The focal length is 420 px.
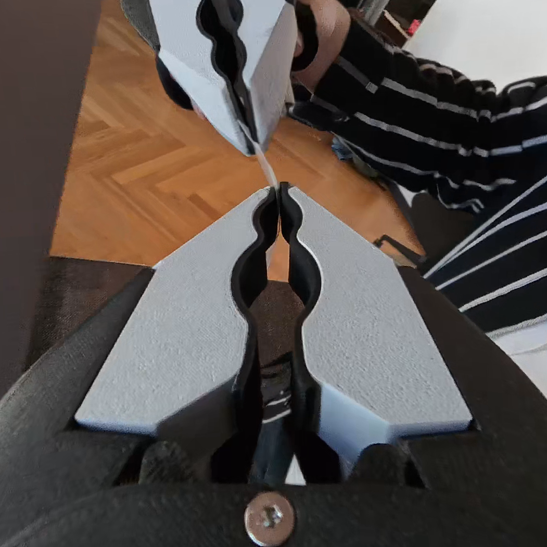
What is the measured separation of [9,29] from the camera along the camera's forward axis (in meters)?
0.40

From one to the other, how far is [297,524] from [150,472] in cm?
2.2

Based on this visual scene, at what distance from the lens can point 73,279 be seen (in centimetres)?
46.6

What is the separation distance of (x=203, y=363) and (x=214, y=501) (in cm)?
2.5

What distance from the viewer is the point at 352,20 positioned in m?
0.27

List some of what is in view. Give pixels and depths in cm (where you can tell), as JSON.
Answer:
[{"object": "silver screw", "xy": [268, 518], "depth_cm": 5.7}, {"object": "thin white strip", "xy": [268, 170]}]

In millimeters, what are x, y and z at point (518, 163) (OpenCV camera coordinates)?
(210, -98, 345)

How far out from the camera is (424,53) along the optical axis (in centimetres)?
272.5

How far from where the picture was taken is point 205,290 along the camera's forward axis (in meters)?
0.09

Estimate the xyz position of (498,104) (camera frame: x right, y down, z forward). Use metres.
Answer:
(0.198, -0.152, 0.348)

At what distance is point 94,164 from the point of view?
1829 mm

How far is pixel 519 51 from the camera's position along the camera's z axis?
2.04 meters

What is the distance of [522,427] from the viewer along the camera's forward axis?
0.217ft
